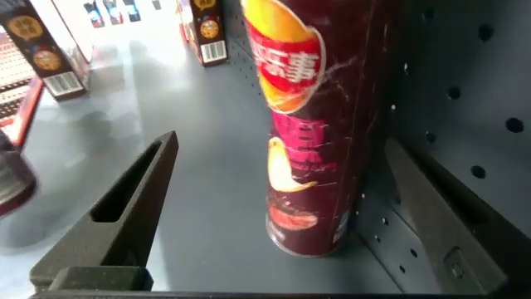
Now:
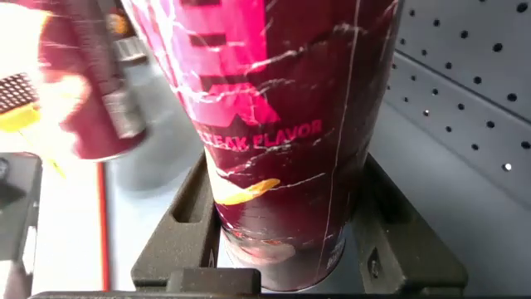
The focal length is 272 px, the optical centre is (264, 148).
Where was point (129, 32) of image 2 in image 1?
[62, 68]
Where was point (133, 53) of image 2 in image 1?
[67, 87]
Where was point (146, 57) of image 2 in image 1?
[82, 91]
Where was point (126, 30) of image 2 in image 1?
[58, 66]
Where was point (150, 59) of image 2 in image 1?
[87, 92]
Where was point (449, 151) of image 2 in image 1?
hidden
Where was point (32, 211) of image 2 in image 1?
out of view
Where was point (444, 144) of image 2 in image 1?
hidden
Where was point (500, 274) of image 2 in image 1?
out of view
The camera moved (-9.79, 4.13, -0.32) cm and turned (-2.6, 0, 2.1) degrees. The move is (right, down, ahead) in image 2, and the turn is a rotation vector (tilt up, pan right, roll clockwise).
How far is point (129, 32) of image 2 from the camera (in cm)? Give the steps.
In image 1: (62, 68)
Lens distortion: small
With the camera's turn undone = (62, 68) rotated by (2.6, 0, -2.1) degrees = (56, 62)
Parallax in x = 56 − 129 = -73 px
Pixels from centre = 56 − 264 = -208 px
Depth = (focal length × move right − pixels from centre × move ahead) ÷ parallax = (272 × (-9.79) − (-208) × (-0.32)) ÷ (-73) = (-2662.88 − 66.56) ÷ (-73) = -2729.44 ÷ (-73) = 37.4 cm
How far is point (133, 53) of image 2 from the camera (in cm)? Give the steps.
In image 1: (67, 87)
Lens distortion: small
With the camera's turn undone = (67, 87) rotated by (2.6, 0, -2.1) degrees = (63, 81)
Parallax in x = 63 − 133 = -70 px
Pixels from centre = 63 − 264 = -201 px
Depth = (focal length × move right − pixels from centre × move ahead) ÷ parallax = (272 × (-9.79) − (-201) × (-0.32)) ÷ (-70) = (-2662.88 − 64.32) ÷ (-70) = -2727.2 ÷ (-70) = 39.0 cm
